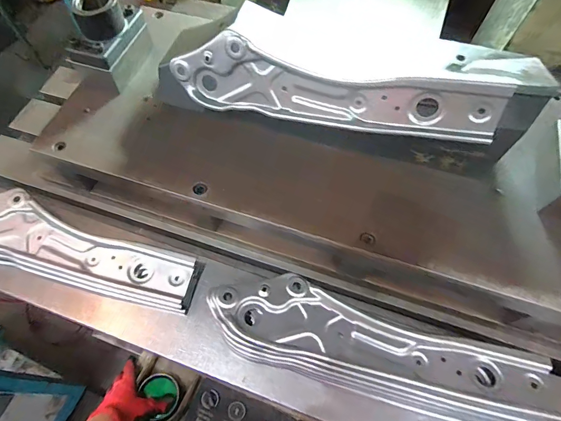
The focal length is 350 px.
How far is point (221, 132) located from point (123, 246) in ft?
0.837

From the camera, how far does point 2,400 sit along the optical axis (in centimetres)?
86.2

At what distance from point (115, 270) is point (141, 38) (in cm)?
40.4

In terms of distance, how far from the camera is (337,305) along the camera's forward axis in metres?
0.502

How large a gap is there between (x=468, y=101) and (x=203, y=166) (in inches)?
16.09

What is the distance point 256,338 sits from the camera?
18.11 inches

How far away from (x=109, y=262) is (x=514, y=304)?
59.2 cm

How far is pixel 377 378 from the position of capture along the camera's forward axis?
0.477 meters

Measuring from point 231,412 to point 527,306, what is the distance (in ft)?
1.561

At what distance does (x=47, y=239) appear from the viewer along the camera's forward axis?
55.9 cm

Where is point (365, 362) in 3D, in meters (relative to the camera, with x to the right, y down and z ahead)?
(0.109, 0.200, 0.478)

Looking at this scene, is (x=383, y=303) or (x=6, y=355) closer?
(x=383, y=303)

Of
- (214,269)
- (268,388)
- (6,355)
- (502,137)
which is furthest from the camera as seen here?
(6,355)

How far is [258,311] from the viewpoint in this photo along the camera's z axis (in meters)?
0.500

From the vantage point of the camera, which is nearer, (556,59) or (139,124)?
(139,124)

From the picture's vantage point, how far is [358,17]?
3.495 feet

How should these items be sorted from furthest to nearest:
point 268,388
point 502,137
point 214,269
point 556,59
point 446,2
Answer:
point 446,2 → point 556,59 → point 214,269 → point 268,388 → point 502,137

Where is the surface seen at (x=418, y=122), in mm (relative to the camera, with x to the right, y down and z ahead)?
(175, -113, 471)

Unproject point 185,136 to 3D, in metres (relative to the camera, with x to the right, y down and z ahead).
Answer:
(-0.167, -0.129, 0.603)

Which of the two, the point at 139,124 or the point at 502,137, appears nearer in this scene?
the point at 502,137

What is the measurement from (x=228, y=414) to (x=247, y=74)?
21.81 inches

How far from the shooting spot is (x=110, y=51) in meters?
0.544

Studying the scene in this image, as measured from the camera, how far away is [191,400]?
2.018 feet
